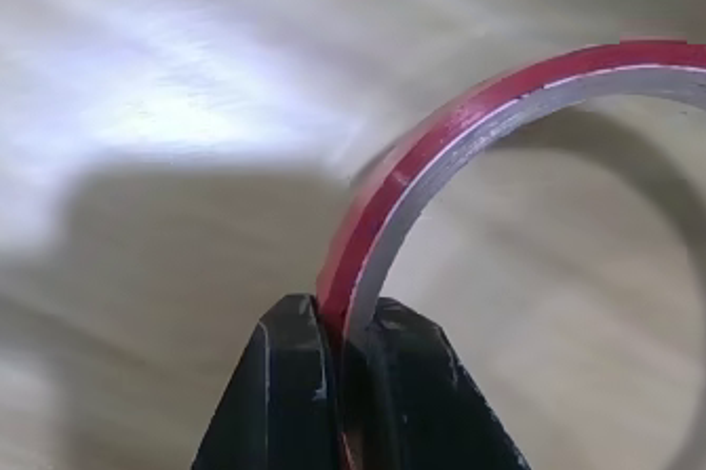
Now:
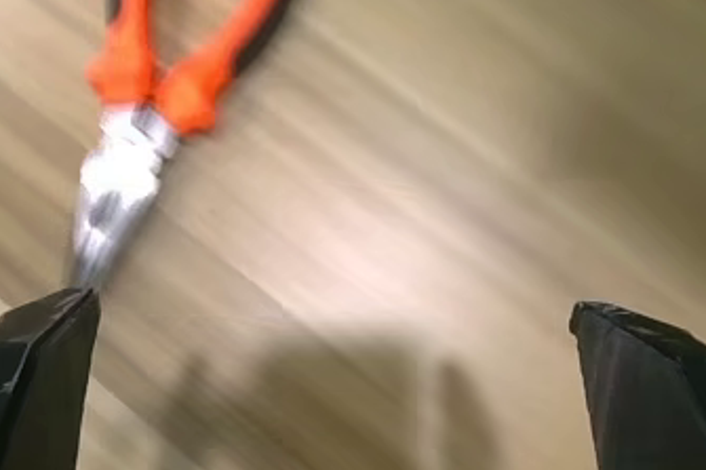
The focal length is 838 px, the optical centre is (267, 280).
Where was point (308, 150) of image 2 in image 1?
out of view
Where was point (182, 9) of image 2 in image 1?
out of view
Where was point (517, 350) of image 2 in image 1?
hidden
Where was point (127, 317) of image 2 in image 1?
out of view
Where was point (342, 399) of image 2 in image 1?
[96, 412]
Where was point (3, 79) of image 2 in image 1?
out of view
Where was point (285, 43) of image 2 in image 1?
out of view
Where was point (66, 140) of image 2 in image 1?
out of view
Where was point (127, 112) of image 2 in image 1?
out of view
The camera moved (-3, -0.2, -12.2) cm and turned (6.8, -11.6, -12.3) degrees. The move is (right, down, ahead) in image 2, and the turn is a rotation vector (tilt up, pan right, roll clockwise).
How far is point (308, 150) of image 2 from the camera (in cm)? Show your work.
Match in image 1: out of view, so can't triangulate
Depth ≈ 27.6 cm
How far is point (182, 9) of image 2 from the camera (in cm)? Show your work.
Match in image 1: out of view, so can't triangulate
Depth ≈ 28.4 cm
